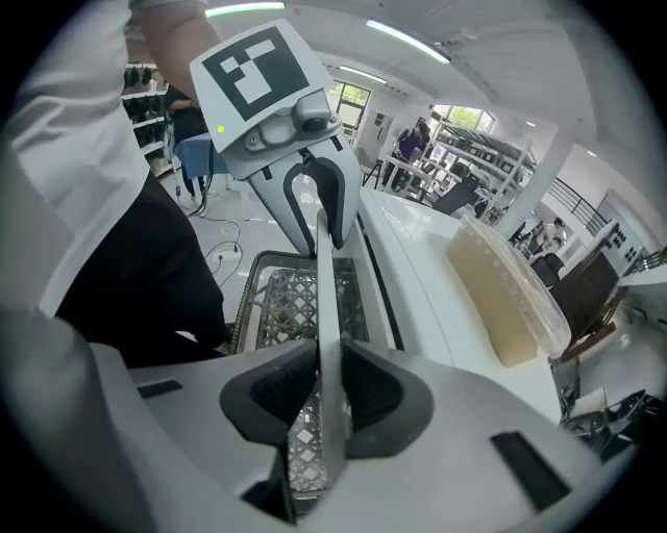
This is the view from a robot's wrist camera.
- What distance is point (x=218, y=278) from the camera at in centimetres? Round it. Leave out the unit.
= 104
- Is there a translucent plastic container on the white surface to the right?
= Yes, there is.
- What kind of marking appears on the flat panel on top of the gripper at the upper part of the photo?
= It bears a black-and-white square marker made up of blocky shapes.
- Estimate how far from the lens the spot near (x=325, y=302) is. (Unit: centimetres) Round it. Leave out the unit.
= 12
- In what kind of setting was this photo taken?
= It was taken in a bright indoor room with white walls, ceiling lights and shelving, resembling a workshop or laboratory.
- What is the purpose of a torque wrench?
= A torque wrench is used to tighten a nut or bolt to a specified torque.
